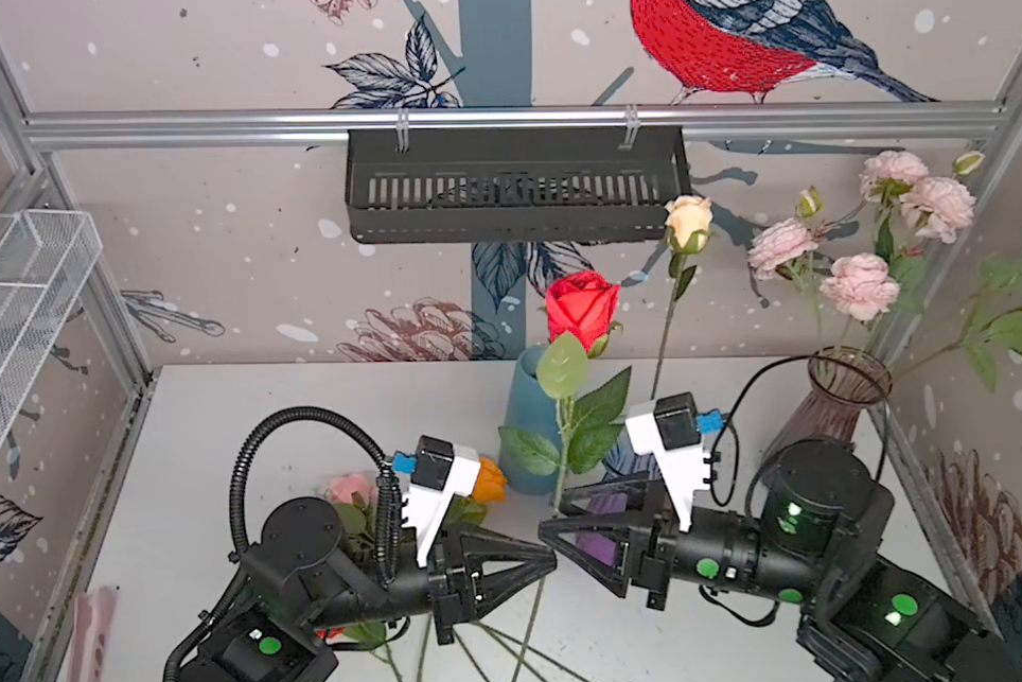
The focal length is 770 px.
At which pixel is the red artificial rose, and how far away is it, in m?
(1006, 314), 0.814 m
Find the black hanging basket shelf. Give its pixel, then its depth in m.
(482, 180), 1.103 m
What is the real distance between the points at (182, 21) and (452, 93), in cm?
32.5
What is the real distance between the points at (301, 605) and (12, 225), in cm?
66.6
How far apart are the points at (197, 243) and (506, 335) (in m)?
0.490
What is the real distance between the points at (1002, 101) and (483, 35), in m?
0.641
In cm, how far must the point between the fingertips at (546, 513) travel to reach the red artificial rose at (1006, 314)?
57.7
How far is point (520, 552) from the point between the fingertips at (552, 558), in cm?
3.2
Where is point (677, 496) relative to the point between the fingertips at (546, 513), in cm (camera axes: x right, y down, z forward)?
8.7, -1.9, -6.2
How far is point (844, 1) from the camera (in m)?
0.886
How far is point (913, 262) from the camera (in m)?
0.887
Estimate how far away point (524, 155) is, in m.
0.980
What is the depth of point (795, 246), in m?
0.905
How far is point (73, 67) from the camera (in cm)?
93.1
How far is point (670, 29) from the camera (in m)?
0.918
